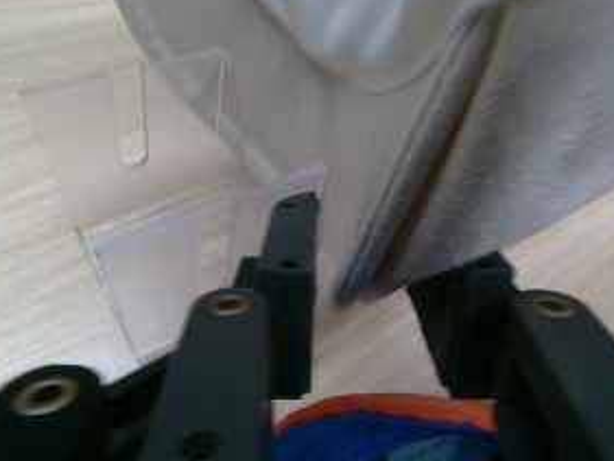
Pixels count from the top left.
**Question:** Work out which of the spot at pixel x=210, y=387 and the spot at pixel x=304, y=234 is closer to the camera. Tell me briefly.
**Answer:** The spot at pixel x=210, y=387 is closer.

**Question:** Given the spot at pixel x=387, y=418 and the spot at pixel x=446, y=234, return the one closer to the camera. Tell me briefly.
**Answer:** Closer: the spot at pixel x=446, y=234

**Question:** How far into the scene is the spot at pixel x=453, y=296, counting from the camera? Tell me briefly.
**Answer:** Estimated at 3.3 inches.

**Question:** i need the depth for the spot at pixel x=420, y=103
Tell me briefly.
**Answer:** Somewhere near 2.9 inches.

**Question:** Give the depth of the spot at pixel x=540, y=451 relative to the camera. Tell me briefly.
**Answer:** Somewhere near 2.5 inches.

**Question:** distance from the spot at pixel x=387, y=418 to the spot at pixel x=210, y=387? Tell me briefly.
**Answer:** Approximately 2.6 inches.

